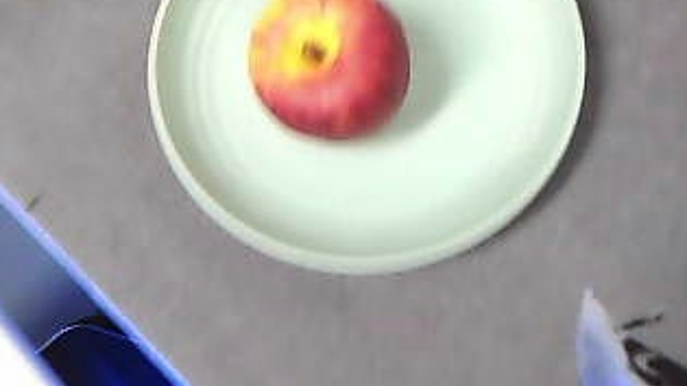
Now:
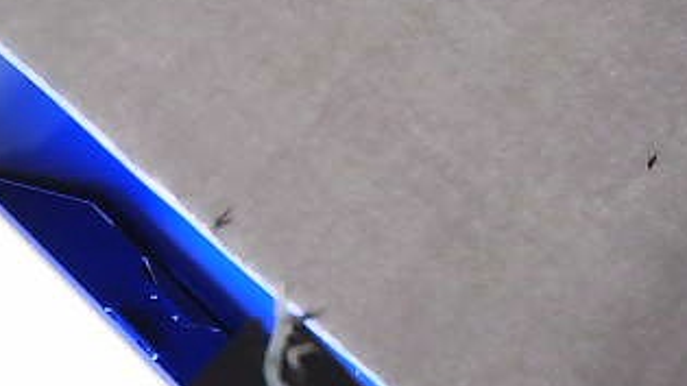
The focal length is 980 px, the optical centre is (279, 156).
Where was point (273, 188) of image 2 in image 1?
out of view
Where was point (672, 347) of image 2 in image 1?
out of view
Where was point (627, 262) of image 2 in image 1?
out of view
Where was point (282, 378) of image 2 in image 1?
on the gripper
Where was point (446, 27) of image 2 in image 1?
out of view
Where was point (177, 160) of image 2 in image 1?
out of view
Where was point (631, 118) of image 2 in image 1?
out of view
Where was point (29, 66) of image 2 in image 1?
out of view
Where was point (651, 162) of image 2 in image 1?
out of view
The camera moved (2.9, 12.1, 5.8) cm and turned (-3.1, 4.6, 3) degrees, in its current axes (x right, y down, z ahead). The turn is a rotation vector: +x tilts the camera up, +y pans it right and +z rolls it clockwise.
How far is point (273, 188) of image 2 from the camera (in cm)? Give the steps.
Same point in image 1: out of view, so can't triangulate
Depth ≈ 37.5 cm
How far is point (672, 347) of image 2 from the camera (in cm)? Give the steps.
Same point in image 1: out of view, so can't triangulate
Depth ≈ 35.5 cm
